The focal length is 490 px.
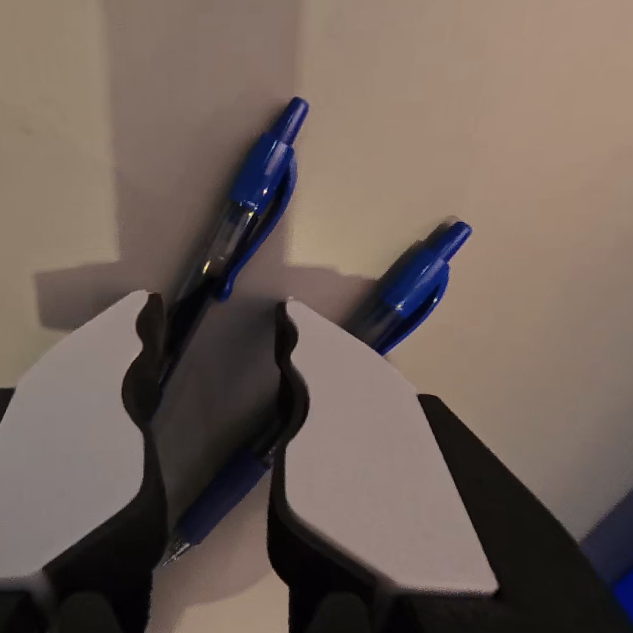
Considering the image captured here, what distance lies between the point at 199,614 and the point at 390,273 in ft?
0.466

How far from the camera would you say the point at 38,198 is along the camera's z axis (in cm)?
12.5

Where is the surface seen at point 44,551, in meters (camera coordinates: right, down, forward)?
(-0.035, 0.031, 0.056)

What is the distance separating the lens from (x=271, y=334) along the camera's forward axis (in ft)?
0.488

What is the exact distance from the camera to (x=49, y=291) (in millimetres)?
132

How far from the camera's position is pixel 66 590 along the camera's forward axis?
0.056 m

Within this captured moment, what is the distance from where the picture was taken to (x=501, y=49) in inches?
5.47

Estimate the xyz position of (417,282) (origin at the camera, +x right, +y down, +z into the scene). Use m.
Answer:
(0.025, -0.008, 0.143)

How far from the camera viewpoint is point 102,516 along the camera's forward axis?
6.2cm

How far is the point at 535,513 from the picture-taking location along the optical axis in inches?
3.04

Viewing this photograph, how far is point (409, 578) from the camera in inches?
2.53

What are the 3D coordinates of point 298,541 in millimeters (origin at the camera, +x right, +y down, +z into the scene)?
(-3, 32, 67)

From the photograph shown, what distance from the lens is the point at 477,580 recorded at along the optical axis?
6.6 centimetres
